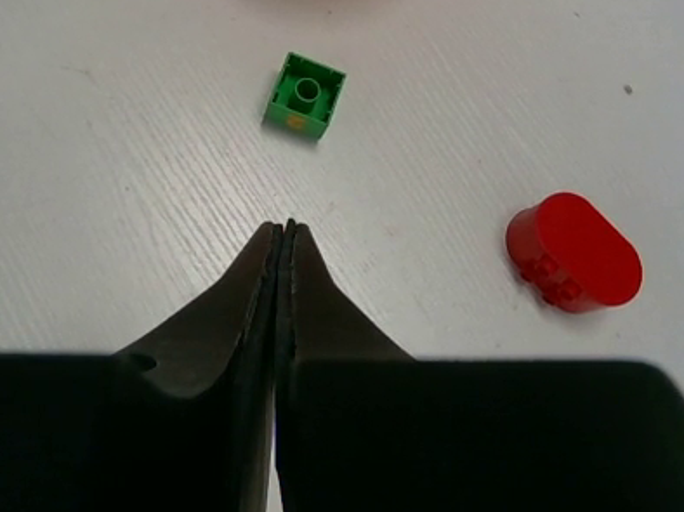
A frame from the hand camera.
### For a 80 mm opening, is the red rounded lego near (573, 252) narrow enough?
Yes

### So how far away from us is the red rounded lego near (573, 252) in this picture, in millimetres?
332

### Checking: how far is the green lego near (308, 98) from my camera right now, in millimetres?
354

